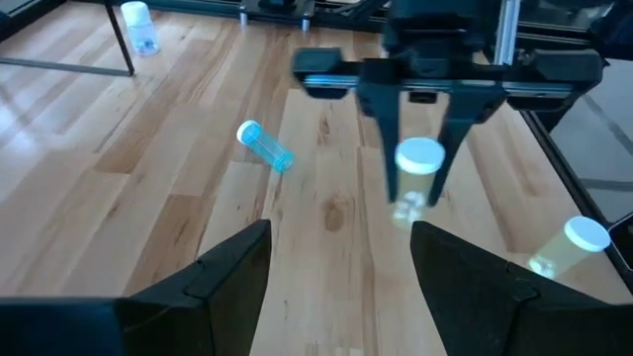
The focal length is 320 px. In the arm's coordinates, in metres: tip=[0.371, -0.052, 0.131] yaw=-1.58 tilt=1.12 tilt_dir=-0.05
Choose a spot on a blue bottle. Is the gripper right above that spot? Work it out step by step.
Blue bottle: pixel (265, 147)
Going straight down, the gripper lands: below the image
Offset right in the image: about -0.056 m
Offset up in the image: about 0.188 m
Image right, in the arm's axes = (cos(yaw), sin(yaw)) = (cos(-1.58), sin(-1.58)) = (-0.009, -1.000)
Image up, in the arm's axes = (-sin(yaw), cos(yaw)) = (1.000, -0.009)
Move = offset right * image right + offset up * image up = -0.056 * (-0.009, -1.000) + 0.188 * (1.000, -0.009) = (0.189, 0.054) m
Goal = tip + move = (0.371, -0.052) + (0.189, 0.054) = (0.560, 0.002) m
Distance to move = sqrt(0.189^2 + 0.054^2) = 0.197 m
Lined up (within 0.02 m)? 0.197 >= 0.02, so no
